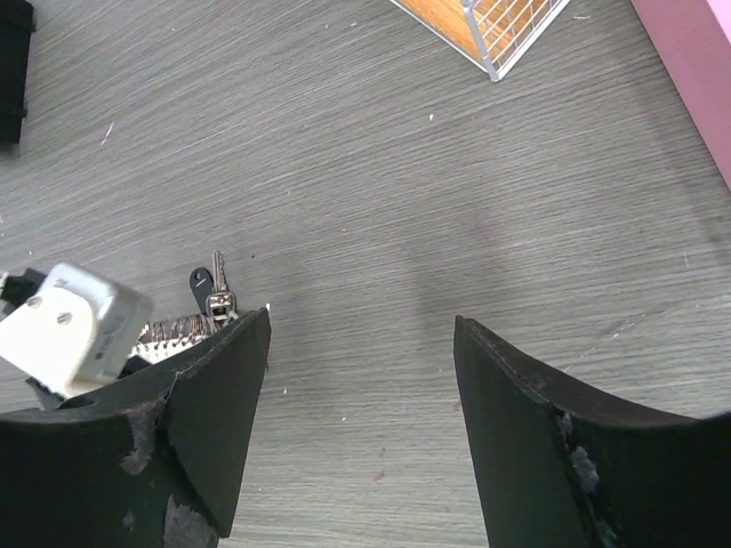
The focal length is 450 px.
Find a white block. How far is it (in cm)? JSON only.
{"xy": [69, 325], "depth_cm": 17.2}
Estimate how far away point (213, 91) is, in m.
0.356
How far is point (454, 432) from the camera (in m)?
0.268
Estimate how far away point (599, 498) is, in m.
0.061
